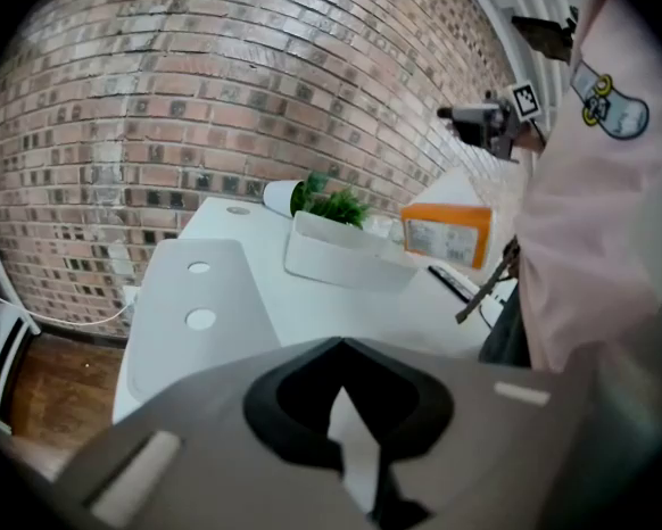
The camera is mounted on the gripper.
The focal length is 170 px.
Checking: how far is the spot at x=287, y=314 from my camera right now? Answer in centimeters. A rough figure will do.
The camera sees the spot at x=287, y=314 at a depth of 18 centimetres.

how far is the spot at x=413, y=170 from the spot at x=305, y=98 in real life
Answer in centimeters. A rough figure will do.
The distance from the spot at x=305, y=98 to the spot at x=413, y=170 is 50 centimetres.

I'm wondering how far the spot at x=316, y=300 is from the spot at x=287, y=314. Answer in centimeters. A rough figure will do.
The Euclidean distance from the spot at x=287, y=314 to the spot at x=316, y=300 measures 5 centimetres.

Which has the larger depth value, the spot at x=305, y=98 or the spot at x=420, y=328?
In this photo, of the spot at x=305, y=98 and the spot at x=420, y=328, the more distant one is the spot at x=305, y=98.

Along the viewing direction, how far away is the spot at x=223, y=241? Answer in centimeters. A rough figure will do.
By my estimate, the spot at x=223, y=241 is 24 centimetres from the camera.

